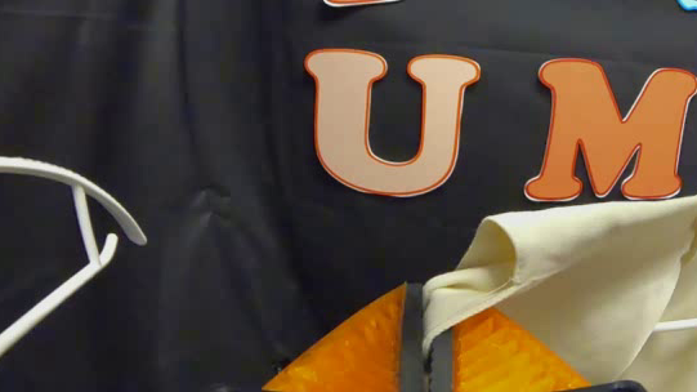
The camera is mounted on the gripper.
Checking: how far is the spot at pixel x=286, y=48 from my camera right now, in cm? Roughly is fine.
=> Depth: 80 cm.
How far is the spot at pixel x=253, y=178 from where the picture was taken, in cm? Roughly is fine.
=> Close to 92 cm.
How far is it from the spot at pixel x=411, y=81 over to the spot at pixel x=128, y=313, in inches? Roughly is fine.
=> ~30 in
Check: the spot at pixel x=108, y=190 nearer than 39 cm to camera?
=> no
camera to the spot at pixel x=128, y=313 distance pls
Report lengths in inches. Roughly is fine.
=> 27 in from the camera.
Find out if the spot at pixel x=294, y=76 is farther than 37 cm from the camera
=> yes
